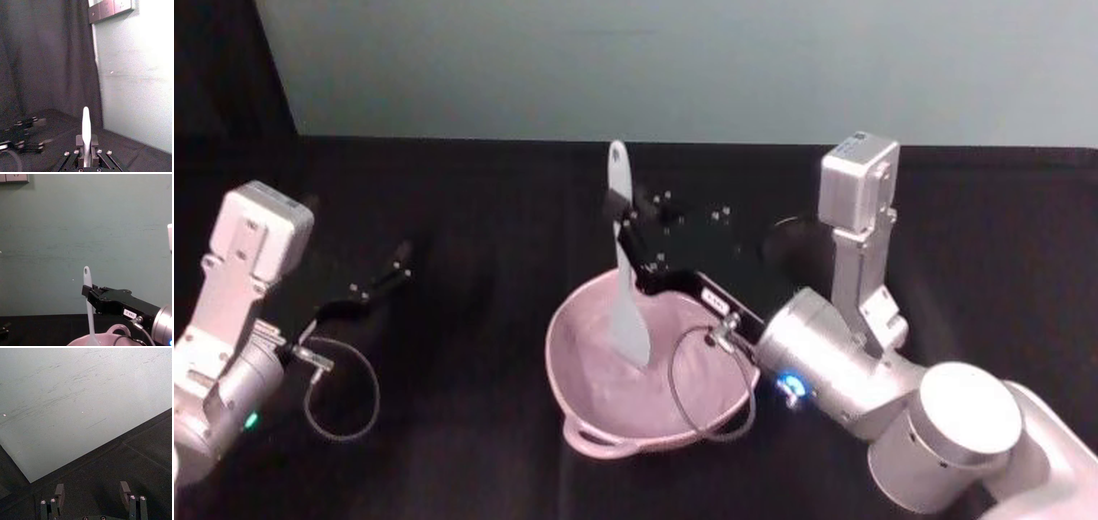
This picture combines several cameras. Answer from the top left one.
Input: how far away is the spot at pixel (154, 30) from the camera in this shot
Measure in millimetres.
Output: 633 millimetres
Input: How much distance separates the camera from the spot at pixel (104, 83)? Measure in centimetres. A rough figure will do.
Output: 89 centimetres
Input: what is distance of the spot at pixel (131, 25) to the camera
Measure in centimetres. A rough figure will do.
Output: 70 centimetres
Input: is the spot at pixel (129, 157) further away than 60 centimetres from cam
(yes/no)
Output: no
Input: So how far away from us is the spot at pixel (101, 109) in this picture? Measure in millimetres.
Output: 918 millimetres
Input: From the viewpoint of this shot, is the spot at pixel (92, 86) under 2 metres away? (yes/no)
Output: yes
